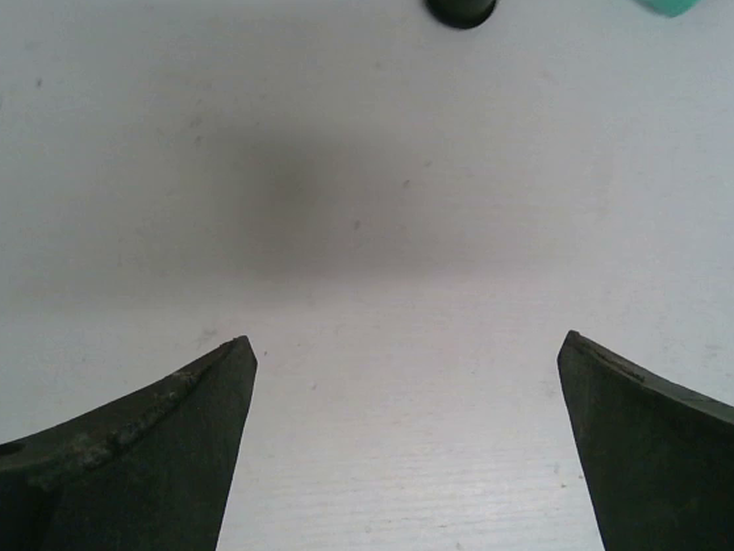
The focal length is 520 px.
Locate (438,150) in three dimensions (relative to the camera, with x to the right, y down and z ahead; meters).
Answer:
(0.035, -0.061, 0.250)

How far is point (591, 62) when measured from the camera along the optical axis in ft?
0.86

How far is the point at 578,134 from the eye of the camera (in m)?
0.26

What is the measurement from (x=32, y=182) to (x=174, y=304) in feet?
0.26

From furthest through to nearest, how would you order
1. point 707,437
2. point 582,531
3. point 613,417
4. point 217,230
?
point 582,531, point 217,230, point 613,417, point 707,437

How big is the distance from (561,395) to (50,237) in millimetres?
251

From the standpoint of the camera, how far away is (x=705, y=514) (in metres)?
0.08

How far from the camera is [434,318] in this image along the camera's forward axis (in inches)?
9.82

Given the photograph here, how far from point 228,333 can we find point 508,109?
0.17 metres

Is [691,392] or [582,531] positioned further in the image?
[582,531]

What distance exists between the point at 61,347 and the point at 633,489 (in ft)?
0.73

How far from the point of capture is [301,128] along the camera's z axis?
9.44 inches

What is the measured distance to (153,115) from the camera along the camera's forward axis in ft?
0.75

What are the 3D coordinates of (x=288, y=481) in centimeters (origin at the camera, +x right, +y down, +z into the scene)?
(-3.6, 9.6, 23.9)

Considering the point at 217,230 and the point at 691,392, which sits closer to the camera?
the point at 691,392

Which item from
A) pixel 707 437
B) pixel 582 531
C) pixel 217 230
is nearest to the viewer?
pixel 707 437

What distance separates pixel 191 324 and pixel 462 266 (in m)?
0.13

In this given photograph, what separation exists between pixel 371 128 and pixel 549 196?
9.6cm

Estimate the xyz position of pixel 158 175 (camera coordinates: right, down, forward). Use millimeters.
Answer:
(-93, -45, 230)

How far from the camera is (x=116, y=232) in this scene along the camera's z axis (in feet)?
0.74

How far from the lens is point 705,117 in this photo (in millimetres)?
274

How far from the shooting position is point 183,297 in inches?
9.12

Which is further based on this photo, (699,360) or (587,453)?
(699,360)
